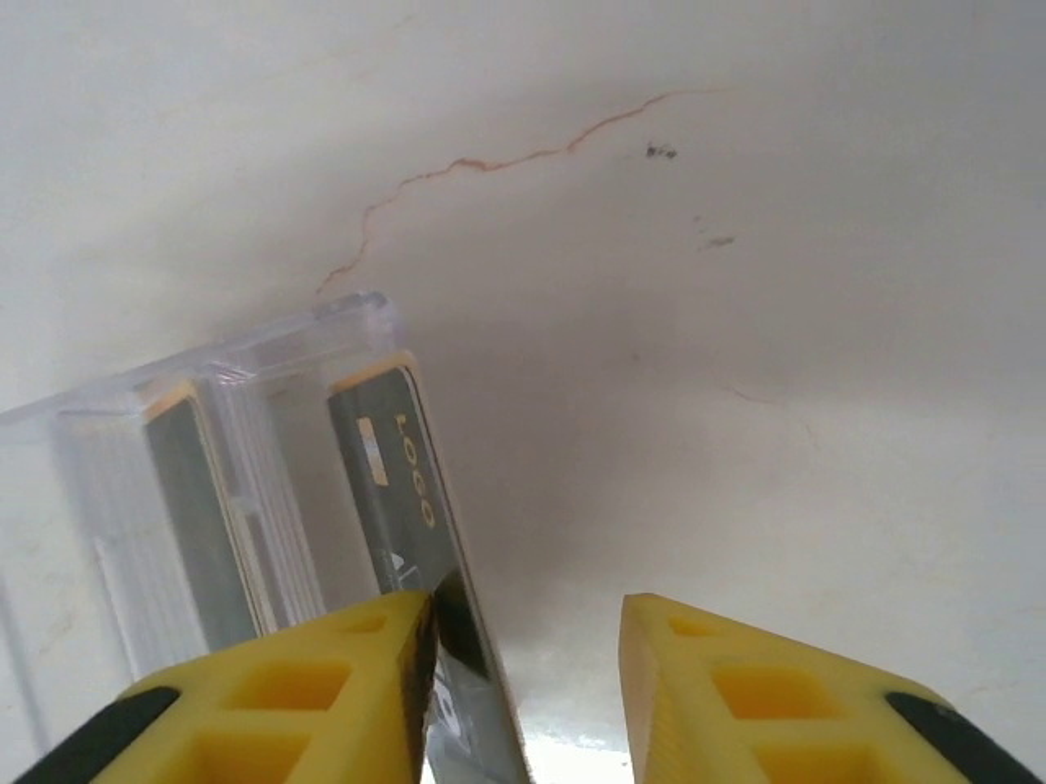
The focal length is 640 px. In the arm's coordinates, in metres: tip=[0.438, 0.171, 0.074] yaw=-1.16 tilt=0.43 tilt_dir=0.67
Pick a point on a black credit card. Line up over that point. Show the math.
Black credit card: at (371, 425)
Spot straight below the gripper: (556, 523)
Gap right in the picture ≈ -0.032 m
Gap up in the picture ≈ 0.026 m
Picture right, in the arm's axes = (cos(yaw), sin(yaw)) = (cos(-1.16), sin(-1.16)) = (0.399, -0.917)
Picture up, in the arm's axes = (-sin(yaw), cos(yaw)) = (0.917, 0.399)
Move = gap right × picture right + gap up × picture up = -0.032 × (0.399, -0.917) + 0.026 × (0.917, 0.399) = (0.011, 0.040) m
Goal = tip + move = (0.438, 0.171) + (0.011, 0.040) = (0.449, 0.211) m
Distance to move = √(0.011² + 0.040²) = 0.041 m
Lined up before moving (within 0.02 m)? 0.041 ≥ 0.02, so no
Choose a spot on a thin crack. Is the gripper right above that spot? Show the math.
Thin crack: at (474, 164)
Spot straight below the gripper: (556, 523)
Gap right in the picture ≈ -0.019 m
Gap up in the picture ≈ 0.084 m
Picture right, in the arm's axes = (cos(yaw), sin(yaw)) = (cos(-1.16), sin(-1.16)) = (0.399, -0.917)
Picture up, in the arm's axes = (-sin(yaw), cos(yaw)) = (0.917, 0.399)
Move = gap right × picture right + gap up × picture up = -0.019 × (0.399, -0.917) + 0.084 × (0.917, 0.399) = (0.069, 0.051) m
Goal = tip + move = (0.438, 0.171) + (0.069, 0.051) = (0.507, 0.222) m
Distance to move = √(0.069² + 0.051²) = 0.086 m
Lined up (within 0.02 m)? 0.086 ≥ 0.02, so no
